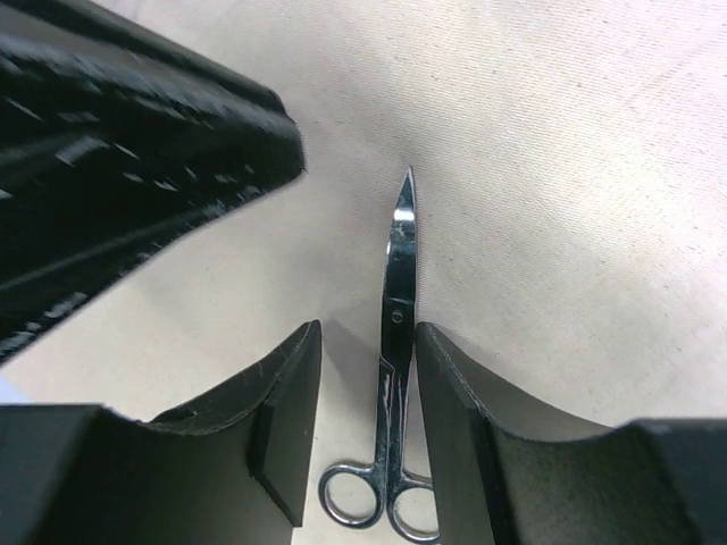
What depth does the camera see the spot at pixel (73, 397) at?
I'd estimate 7.6 in.

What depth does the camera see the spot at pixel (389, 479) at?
I'd estimate 6.4 in.

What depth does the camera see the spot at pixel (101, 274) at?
I'd estimate 3.2 in.

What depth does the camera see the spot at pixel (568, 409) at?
I'd estimate 5.6 in.

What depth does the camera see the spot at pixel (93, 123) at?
I'd estimate 2.4 in.

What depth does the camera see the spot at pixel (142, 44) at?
I'd estimate 2.7 in.

